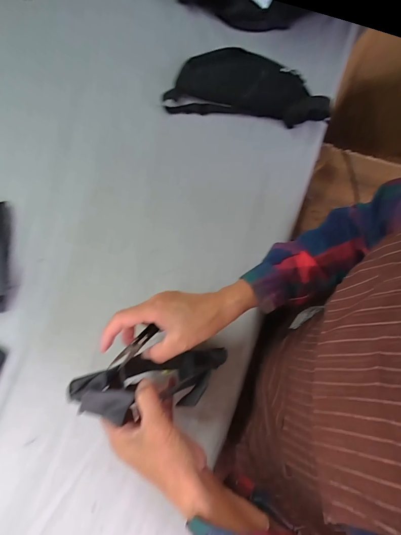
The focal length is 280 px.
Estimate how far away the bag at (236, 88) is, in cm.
58.3
